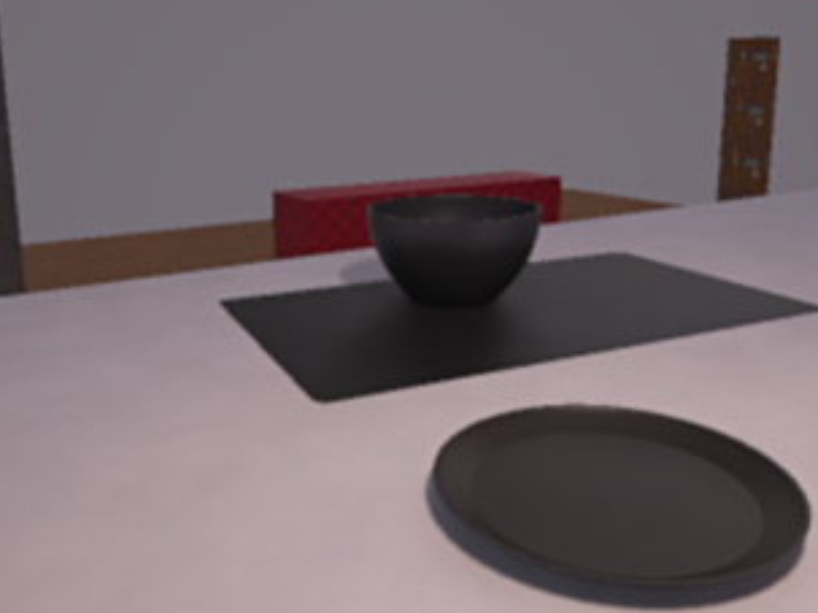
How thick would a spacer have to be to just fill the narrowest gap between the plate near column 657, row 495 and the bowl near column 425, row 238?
183 mm
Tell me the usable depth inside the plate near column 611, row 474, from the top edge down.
8 mm
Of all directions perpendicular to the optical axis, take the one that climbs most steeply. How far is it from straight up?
16°
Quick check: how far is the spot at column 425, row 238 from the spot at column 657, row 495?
274 mm
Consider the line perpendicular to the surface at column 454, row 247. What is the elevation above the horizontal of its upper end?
12°
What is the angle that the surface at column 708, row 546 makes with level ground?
0°
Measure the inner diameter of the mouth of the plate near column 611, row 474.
142 mm
